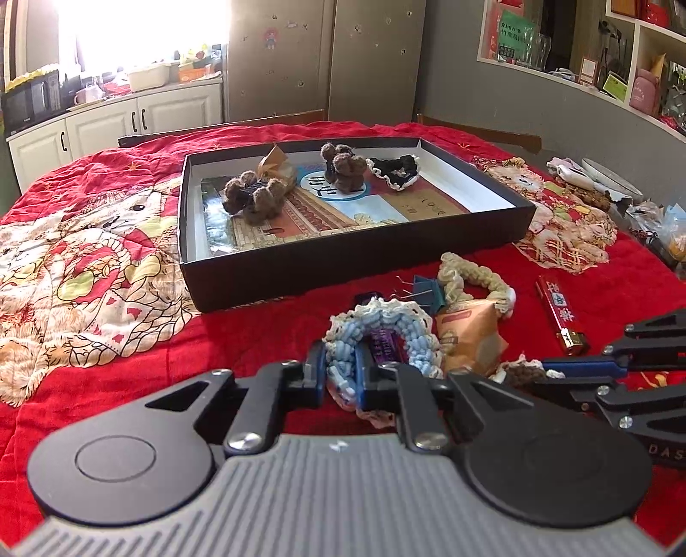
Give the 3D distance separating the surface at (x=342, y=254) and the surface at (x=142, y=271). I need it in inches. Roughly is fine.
roughly 6 inches
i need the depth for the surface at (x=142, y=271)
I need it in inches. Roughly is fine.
roughly 8 inches
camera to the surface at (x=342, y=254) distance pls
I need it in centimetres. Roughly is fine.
roughly 21 centimetres
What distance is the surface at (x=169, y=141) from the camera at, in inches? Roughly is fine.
roughly 18 inches
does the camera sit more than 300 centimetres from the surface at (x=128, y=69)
no
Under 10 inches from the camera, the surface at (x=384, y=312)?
yes
